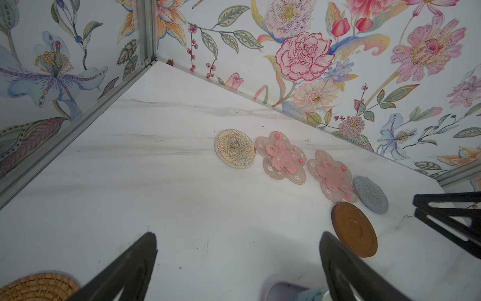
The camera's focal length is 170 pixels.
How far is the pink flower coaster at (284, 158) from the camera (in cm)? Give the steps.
Real size ≈ 14.1 cm
Edge pixels: (273, 132), (291, 181)
Size in the image = √((291 − 273)² + (181 − 132)²) = 52 px
Depth = focal length × real size / size in the image = 170 × 14.1 / 52 = 46.1 cm
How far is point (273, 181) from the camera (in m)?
0.391
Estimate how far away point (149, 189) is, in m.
0.290
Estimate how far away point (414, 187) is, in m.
0.579
